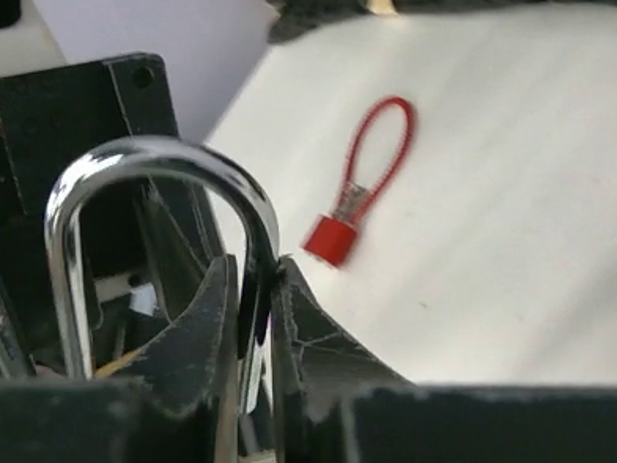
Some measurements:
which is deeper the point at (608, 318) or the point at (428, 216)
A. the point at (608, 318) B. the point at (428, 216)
B.

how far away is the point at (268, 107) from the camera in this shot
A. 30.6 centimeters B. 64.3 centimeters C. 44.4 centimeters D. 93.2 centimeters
B.

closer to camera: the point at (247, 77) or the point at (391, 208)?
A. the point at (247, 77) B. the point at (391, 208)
B.

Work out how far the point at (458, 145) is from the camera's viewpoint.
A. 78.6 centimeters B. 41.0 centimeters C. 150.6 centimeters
B.

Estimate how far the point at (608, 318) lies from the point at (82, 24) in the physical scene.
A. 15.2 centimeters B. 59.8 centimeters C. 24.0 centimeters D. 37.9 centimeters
B.

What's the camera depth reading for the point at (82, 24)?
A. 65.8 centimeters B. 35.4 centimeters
A.

